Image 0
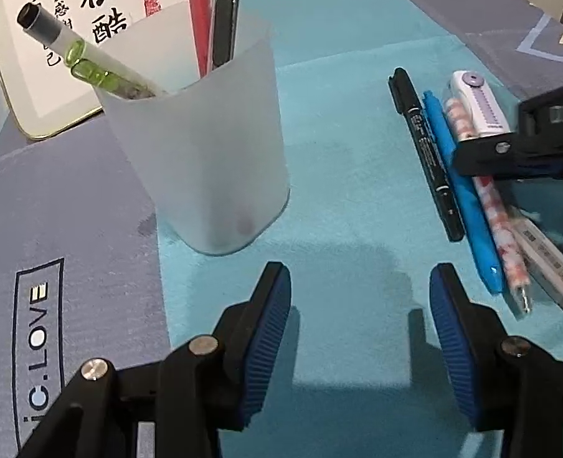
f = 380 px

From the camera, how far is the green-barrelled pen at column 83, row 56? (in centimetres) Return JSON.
{"value_cm": 9.8}

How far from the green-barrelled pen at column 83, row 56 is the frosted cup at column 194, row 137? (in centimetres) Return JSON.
{"value_cm": 4.8}

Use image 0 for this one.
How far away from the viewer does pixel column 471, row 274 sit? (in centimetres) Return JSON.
{"value_cm": 16.2}

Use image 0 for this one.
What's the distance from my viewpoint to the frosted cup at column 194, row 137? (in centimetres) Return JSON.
{"value_cm": 12.7}

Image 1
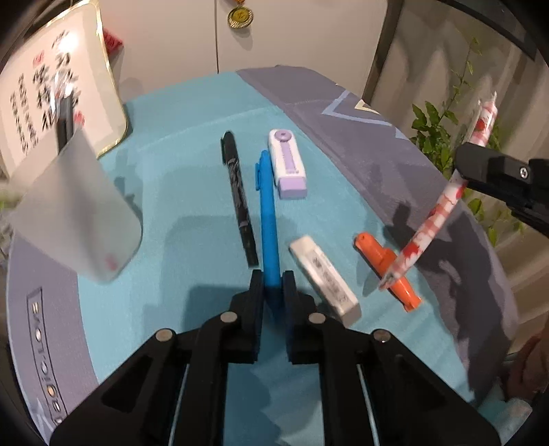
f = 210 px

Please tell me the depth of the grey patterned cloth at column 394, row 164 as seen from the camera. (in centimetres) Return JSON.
{"value_cm": 19.9}

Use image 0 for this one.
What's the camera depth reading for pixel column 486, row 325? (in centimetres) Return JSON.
{"value_cm": 8.2}

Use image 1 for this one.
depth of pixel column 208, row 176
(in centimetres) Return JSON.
{"value_cm": 17.0}

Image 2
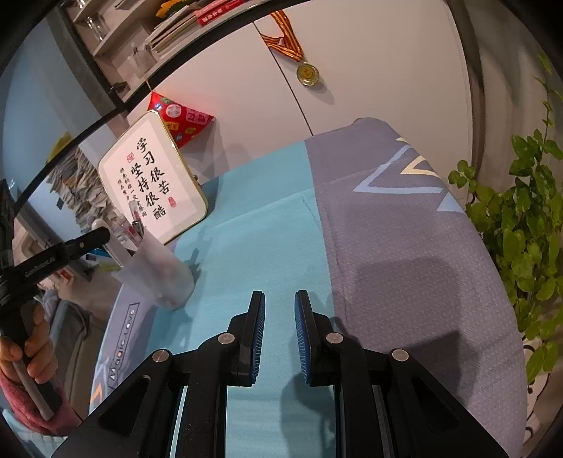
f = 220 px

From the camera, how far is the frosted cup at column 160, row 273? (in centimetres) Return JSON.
{"value_cm": 22.7}

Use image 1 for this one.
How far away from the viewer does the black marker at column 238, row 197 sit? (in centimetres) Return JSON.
{"value_cm": 15.4}

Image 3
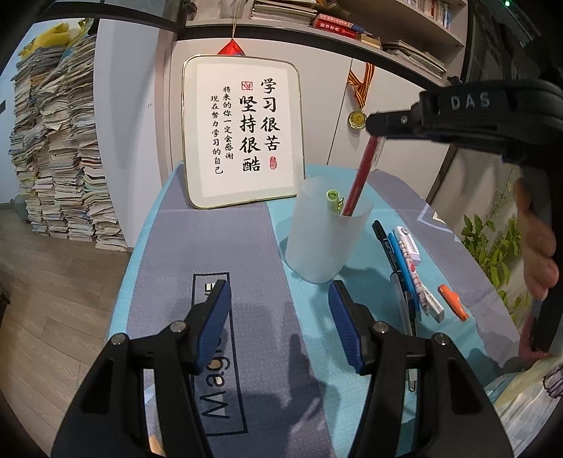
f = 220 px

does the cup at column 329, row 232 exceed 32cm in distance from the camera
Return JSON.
{"value": false}

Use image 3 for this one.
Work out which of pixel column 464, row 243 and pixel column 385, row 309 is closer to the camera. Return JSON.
{"value": "pixel column 385, row 309"}

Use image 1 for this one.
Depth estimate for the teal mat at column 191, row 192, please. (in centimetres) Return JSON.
{"value_cm": 16.0}

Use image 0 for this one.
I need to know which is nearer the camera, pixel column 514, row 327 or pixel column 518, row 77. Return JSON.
{"value": "pixel column 514, row 327"}

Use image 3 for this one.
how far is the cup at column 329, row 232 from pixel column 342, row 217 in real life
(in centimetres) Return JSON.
{"value_cm": 2.1}

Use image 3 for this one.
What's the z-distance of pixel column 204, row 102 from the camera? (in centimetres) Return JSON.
{"value_cm": 25.7}

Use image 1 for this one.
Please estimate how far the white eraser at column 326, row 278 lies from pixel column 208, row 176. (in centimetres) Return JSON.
{"value_cm": 12.4}

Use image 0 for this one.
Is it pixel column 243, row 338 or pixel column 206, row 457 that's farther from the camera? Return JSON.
{"value": "pixel column 243, row 338"}

